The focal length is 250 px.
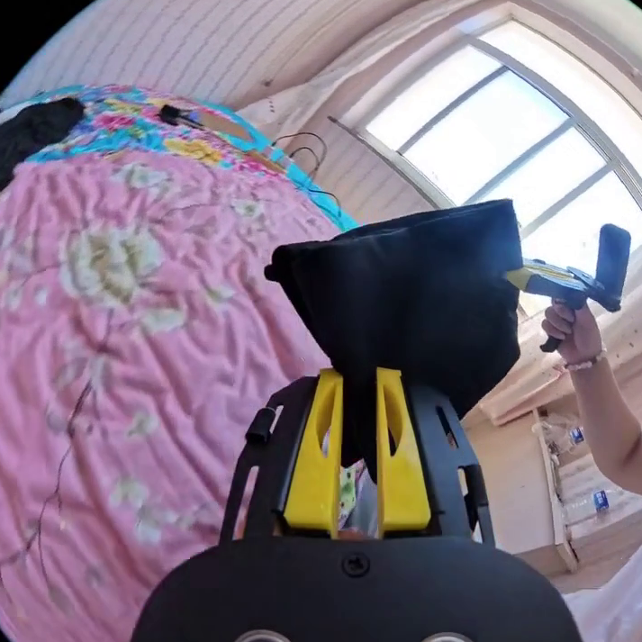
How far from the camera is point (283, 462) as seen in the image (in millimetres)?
71

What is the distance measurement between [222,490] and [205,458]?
0.041m

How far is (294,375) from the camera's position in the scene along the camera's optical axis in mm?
407

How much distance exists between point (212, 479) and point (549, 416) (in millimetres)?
1796

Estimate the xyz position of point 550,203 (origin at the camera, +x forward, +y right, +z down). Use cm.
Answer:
(123.4, 154.6, -93.2)

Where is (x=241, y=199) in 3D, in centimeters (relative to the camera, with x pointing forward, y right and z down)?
(68.5, -23.2, -34.9)

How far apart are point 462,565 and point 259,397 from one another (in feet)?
1.113

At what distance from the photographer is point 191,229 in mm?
492

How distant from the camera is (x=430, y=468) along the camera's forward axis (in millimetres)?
63

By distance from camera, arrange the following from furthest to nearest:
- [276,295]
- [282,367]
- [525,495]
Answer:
1. [525,495]
2. [276,295]
3. [282,367]

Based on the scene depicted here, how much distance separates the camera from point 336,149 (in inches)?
70.27

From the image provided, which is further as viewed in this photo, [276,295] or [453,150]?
[453,150]

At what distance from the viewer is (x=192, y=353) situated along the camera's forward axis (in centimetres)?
32.6

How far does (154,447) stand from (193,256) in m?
0.339

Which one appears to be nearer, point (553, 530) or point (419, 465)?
point (419, 465)

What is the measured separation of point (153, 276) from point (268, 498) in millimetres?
422

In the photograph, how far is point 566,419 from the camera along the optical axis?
0.949 metres

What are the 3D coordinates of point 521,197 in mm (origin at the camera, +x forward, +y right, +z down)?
(1354, 1363, -966)

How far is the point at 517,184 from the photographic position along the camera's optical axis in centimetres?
134.5

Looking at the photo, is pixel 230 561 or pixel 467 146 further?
pixel 467 146

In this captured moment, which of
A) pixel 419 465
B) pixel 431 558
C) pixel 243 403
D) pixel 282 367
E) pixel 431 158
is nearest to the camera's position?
pixel 431 558

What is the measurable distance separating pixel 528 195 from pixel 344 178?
53.41 inches

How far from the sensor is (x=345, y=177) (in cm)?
178.6
